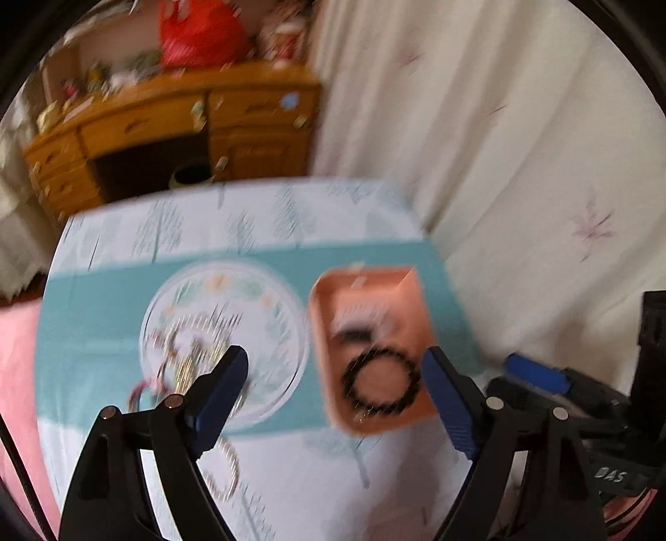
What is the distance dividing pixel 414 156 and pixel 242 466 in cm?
53.9

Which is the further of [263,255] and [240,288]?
[263,255]

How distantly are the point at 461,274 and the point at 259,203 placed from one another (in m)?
0.330

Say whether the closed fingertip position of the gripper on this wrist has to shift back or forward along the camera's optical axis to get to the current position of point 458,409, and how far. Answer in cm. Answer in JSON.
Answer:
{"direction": "back", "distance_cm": 5.7}

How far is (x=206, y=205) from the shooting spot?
0.358m

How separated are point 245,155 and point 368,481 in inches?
36.41

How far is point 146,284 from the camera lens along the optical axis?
274mm

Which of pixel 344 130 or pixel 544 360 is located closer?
pixel 544 360

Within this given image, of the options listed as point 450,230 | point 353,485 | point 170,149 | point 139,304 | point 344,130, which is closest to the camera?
point 353,485

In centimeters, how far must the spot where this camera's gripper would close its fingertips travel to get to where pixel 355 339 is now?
17.3

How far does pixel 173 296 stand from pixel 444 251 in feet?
1.365

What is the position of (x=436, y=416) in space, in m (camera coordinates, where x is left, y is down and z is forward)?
(-0.130, 0.167, 0.267)

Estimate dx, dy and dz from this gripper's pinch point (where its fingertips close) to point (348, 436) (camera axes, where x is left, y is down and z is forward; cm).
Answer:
(-1.8, 13.2, 11.0)

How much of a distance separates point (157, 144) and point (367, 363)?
89.5cm

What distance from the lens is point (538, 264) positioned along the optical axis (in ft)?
0.694

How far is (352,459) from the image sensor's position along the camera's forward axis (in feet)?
0.749

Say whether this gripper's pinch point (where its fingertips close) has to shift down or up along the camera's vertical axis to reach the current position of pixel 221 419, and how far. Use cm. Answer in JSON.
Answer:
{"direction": "down", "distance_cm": 1.8}

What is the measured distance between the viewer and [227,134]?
680 millimetres

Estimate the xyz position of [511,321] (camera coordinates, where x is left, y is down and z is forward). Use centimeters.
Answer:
(-22.8, 5.0, 26.3)

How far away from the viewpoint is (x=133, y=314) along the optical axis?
25.1 centimetres

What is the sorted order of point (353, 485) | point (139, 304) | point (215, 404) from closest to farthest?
point (215, 404) → point (353, 485) → point (139, 304)

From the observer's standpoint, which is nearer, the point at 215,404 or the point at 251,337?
the point at 215,404

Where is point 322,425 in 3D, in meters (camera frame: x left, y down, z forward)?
(0.009, 0.153, 0.243)

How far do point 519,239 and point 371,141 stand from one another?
0.379 m

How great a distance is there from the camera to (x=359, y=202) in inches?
16.75

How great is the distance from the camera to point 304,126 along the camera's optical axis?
73.3 cm

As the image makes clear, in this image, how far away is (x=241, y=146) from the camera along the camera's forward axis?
0.737 m
